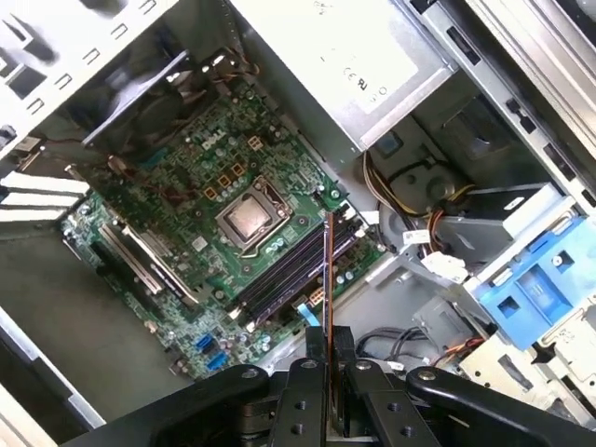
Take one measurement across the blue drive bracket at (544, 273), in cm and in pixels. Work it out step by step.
Real size ≈ 4.5 cm
Opposite edges: (524, 250), (573, 307)
Size in the image = √((573 - 524)² + (307 - 250)²) = 75 px
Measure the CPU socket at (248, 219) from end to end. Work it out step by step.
Real size ≈ 6.7 cm
Opposite edges: (228, 236), (278, 194)
Size in the image = √((278 - 228)² + (236 - 194)²) = 65 px
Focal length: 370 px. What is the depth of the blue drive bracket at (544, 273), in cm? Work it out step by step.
Depth = focal length × real size / size in the image = 370 × 4.5 / 75 = 22.2 cm
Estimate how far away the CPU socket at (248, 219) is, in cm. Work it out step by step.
Depth = focal length × real size / size in the image = 370 × 6.7 / 65 = 38.1 cm
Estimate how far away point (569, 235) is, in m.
0.222
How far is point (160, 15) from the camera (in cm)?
21.3
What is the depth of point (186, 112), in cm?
30.5
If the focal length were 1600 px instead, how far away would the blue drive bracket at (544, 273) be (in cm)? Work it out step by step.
Depth = focal length × real size / size in the image = 1600 × 4.5 / 75 = 96.0 cm
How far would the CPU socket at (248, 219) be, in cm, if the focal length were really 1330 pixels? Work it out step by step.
Depth = focal length × real size / size in the image = 1330 × 6.7 / 65 = 137.1 cm
